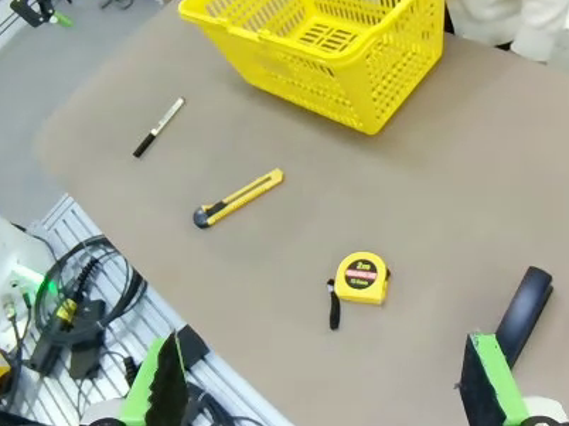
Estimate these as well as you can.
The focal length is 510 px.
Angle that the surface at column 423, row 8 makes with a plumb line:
12°
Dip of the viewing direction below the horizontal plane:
52°
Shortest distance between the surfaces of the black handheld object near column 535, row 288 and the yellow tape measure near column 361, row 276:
13.5 centimetres
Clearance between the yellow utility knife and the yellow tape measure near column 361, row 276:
17.4 centimetres
